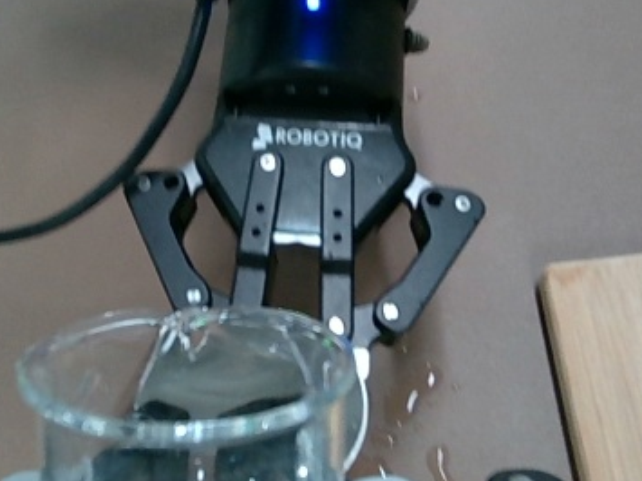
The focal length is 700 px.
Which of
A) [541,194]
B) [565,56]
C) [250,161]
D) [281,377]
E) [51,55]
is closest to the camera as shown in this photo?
[281,377]

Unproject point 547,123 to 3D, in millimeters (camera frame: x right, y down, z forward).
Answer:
(118, -62, 374)

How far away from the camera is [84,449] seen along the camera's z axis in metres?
0.110

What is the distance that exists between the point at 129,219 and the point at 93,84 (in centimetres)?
10.7

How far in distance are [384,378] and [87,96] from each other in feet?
0.845

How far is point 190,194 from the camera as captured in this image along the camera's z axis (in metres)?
0.251

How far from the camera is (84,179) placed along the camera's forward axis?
41.1 cm

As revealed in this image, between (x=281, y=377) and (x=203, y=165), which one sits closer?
(x=281, y=377)

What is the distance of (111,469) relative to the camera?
10.8 centimetres

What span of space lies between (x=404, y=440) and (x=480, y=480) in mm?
36

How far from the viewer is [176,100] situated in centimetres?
26.6

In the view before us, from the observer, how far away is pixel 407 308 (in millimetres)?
220

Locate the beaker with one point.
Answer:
(183,471)

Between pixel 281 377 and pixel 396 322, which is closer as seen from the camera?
pixel 281 377

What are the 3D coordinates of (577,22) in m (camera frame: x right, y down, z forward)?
(0.144, -0.123, 0.395)

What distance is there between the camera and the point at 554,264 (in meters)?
0.327

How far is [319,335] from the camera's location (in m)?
0.160

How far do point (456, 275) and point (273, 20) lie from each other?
0.171 metres
